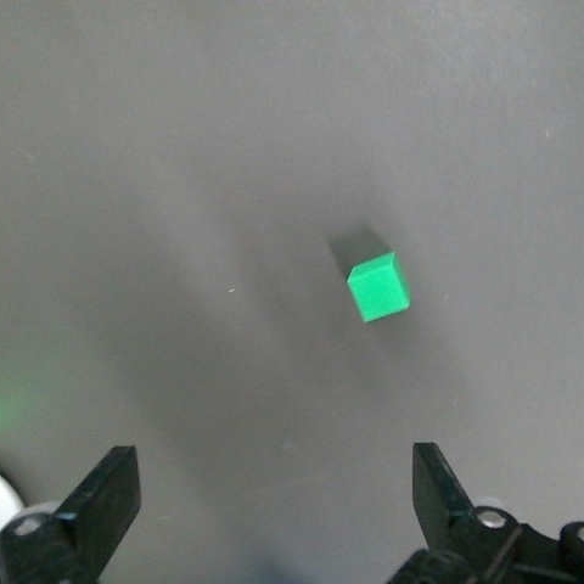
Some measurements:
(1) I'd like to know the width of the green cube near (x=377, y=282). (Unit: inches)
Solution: 1.6 inches
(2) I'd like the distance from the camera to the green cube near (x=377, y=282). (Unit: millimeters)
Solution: 350 millimeters
